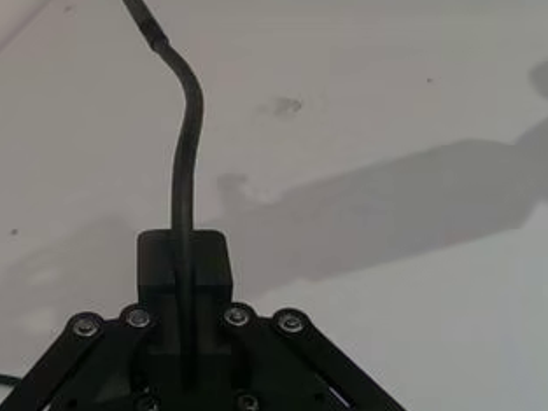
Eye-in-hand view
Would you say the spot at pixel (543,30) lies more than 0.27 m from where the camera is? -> Yes
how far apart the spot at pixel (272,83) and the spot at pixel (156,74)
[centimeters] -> 9.1 cm
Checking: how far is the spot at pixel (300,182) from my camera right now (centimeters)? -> 37.6 cm
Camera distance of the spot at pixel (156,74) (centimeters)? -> 48.4 cm
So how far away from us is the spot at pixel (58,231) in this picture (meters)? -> 0.392 m
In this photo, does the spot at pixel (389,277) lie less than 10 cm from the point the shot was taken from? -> No
